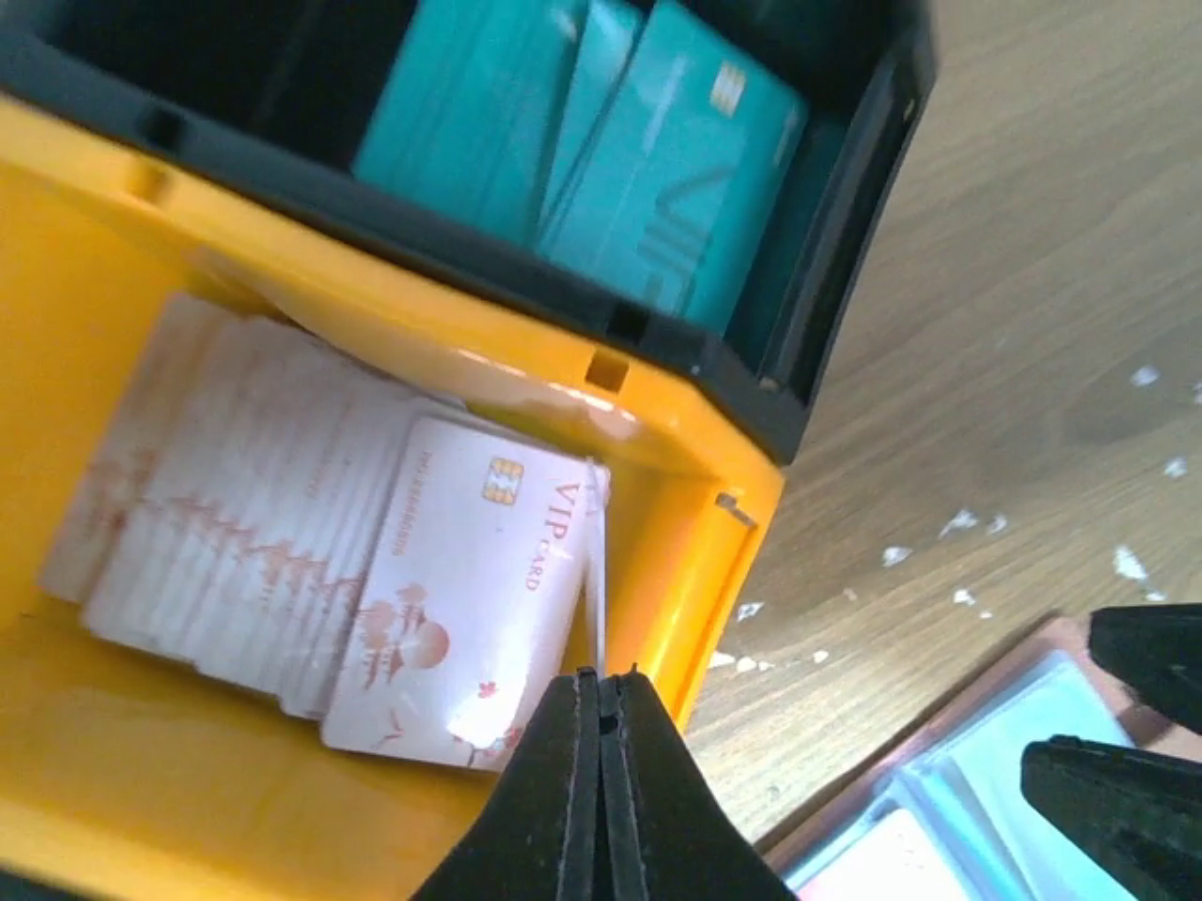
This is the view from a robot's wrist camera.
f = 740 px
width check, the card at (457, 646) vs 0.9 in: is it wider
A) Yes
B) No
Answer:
A
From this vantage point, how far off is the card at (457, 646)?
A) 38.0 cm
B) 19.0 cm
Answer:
B
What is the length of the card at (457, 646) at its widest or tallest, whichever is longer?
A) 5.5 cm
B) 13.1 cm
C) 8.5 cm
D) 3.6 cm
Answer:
C
